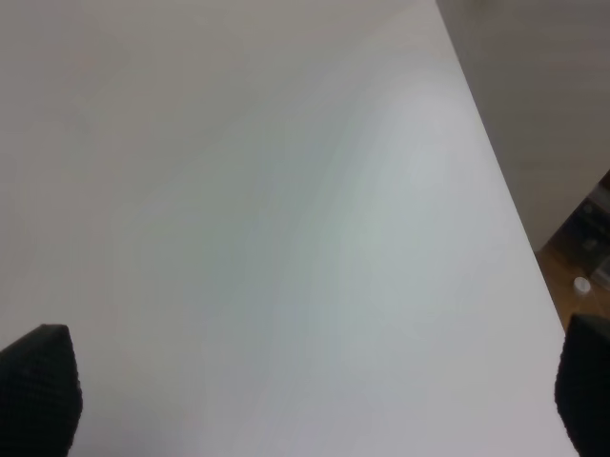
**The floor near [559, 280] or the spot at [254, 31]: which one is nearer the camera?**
the spot at [254, 31]

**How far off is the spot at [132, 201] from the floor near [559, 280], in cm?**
about 104.3 cm

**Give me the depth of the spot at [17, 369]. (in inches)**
about 3.8 in

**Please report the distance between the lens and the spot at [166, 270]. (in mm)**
about 334 mm

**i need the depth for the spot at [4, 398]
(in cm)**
about 9.2 cm

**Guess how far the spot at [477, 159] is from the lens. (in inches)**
about 16.4 in

